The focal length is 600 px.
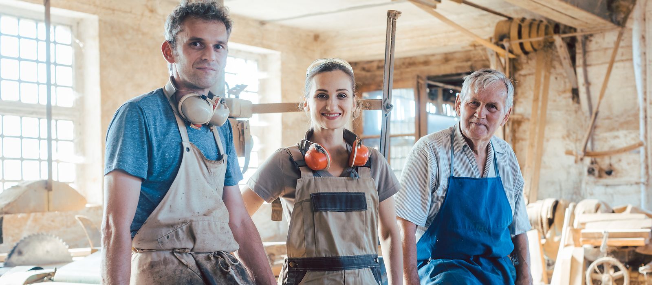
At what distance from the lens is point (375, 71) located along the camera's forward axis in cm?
948

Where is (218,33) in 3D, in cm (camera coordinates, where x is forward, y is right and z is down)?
(194, -35, -35)

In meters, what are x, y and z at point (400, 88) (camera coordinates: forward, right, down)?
(9.23, 1.14, -0.83)

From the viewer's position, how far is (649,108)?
6672 mm

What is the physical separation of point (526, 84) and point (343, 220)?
6.40 meters

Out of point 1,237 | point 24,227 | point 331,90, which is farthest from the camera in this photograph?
point 24,227

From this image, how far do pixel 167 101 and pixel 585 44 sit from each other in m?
6.69

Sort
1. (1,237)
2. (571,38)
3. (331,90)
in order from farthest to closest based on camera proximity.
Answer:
(571,38), (1,237), (331,90)

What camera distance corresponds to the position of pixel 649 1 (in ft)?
21.7

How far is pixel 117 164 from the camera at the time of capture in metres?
1.65

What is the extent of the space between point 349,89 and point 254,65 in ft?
21.7

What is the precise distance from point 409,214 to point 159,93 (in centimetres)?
124

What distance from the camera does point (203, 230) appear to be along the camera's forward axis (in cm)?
182

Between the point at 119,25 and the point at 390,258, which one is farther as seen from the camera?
the point at 119,25

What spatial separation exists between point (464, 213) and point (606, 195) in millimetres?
5333

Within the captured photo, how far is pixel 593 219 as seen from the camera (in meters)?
5.95

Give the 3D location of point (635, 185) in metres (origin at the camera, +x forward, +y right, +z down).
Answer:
(7.00, 3.59, 0.50)

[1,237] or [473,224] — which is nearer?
[473,224]

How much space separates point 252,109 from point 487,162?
1.24 metres

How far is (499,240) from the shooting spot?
273cm

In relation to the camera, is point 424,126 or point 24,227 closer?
point 24,227

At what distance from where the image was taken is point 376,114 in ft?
31.3

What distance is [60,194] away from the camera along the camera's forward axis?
3.59 metres
